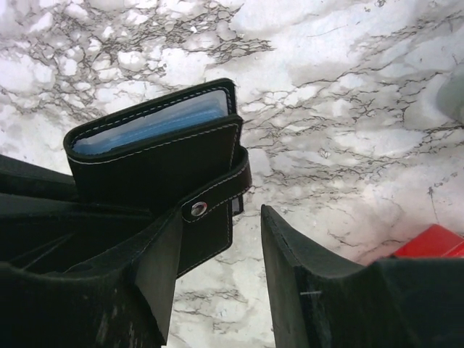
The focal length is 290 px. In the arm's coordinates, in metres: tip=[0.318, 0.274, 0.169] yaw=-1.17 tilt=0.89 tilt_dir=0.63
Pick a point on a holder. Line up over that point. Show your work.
Holder: at (164, 155)
Going straight down, the gripper lands at: (233, 208)
Offset right in the image: about -0.013 m
Offset up in the image: about 0.029 m
Image right, in the arm's axes = (cos(yaw), sin(yaw)) = (cos(-1.17), sin(-1.17)) = (0.390, -0.921)
Image up, in the arm's axes = (-sin(yaw), cos(yaw)) = (0.921, 0.390)
Move = offset right * image right + offset up * image up = -0.013 * (0.390, -0.921) + 0.029 * (0.921, 0.390) = (0.022, 0.023) m
Target = tip + move = (0.318, 0.274) + (0.022, 0.023) = (0.340, 0.297) m
Distance to move = sqrt(0.022^2 + 0.023^2) = 0.032 m
Already lined up (within 0.02 m)? 0.032 >= 0.02, so no
